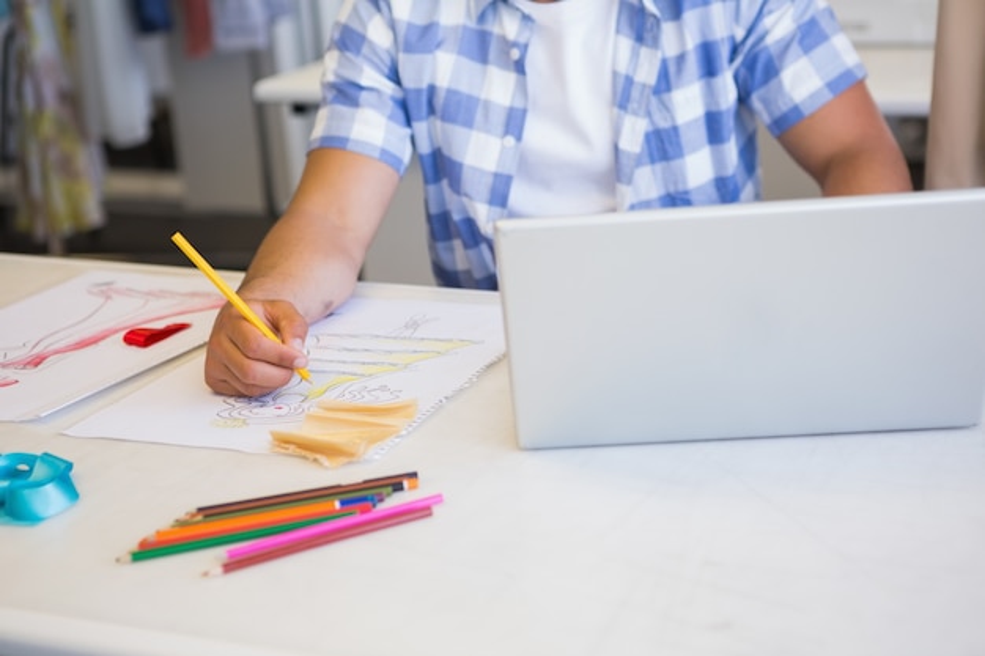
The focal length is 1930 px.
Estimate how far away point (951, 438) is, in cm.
135.9
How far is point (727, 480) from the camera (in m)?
1.316
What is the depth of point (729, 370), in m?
1.326
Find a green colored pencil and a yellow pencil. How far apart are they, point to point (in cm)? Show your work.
Green colored pencil: pixel (221, 540), depth: about 128.3 cm
Yellow pencil: pixel (228, 293), depth: about 150.7 cm
Offset across the image: about 17.0 cm
Depth offset = 150.7 - 128.3 = 22.4 cm
Straight-line distance = sqrt(offset across the image^2 + depth offset^2) = sqrt(17.0^2 + 22.4^2) = 28.1 cm
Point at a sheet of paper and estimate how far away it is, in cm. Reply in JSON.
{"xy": [337, 364], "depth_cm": 156.1}
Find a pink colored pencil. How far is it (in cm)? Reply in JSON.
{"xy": [318, 541], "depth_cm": 127.0}
